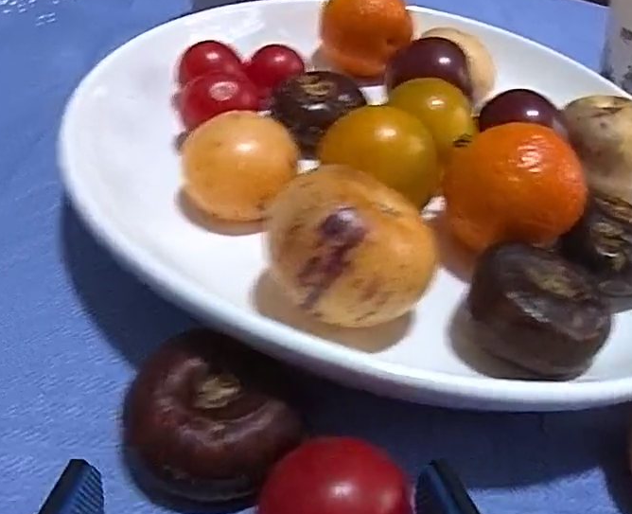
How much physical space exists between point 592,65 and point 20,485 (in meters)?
0.423

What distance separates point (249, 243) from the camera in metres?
0.181

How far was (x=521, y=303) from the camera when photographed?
13.9 cm

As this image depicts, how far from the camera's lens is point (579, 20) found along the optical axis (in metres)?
0.447

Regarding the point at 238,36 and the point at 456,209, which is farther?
the point at 238,36

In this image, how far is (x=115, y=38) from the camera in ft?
1.075

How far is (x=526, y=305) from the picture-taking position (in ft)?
0.456

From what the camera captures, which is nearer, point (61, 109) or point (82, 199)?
point (82, 199)

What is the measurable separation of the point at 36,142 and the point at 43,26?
0.563ft

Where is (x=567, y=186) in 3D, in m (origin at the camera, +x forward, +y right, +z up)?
(0.165, 0.076, 0.023)

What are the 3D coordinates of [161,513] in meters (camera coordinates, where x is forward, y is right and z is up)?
(0.122, -0.035, -0.059)

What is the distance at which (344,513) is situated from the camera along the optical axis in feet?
0.328

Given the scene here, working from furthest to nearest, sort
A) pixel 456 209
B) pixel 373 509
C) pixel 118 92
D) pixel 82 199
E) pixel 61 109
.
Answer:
pixel 61 109, pixel 118 92, pixel 456 209, pixel 82 199, pixel 373 509

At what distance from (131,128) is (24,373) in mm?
102

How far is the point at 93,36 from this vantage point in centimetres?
33.0

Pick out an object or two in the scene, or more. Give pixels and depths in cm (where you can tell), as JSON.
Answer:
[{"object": "white oval ceramic plate", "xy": [115, 118], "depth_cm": 20.1}, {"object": "dark water chestnut", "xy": [209, 413]}]

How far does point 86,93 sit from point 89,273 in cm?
6.7

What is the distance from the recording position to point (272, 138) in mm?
180
